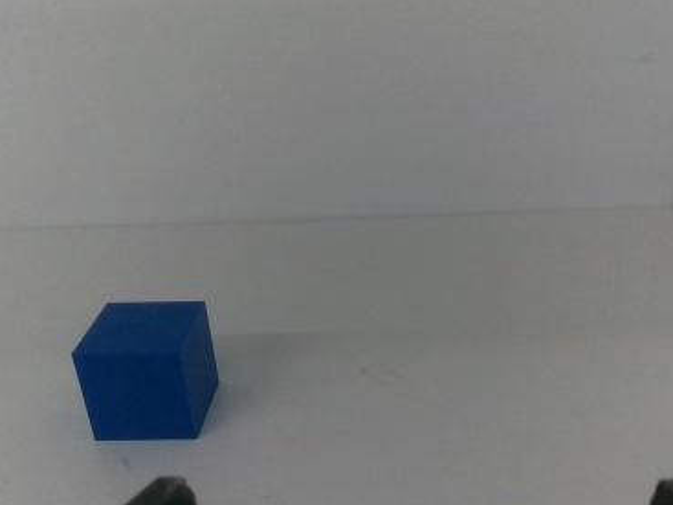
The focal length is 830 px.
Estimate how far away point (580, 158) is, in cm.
62.9
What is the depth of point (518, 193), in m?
0.643
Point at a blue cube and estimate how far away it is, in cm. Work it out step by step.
Pixel: (145, 359)
Edges: (78, 372), (215, 369)
Size in the image = √((215 − 78)² + (372 − 369)²) = 137 px
Physical size ≈ 6.9 cm
Distance = focal length × physical size / size in the image = 830 × 6.9 / 137 = 41.8 cm
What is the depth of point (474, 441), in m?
0.404
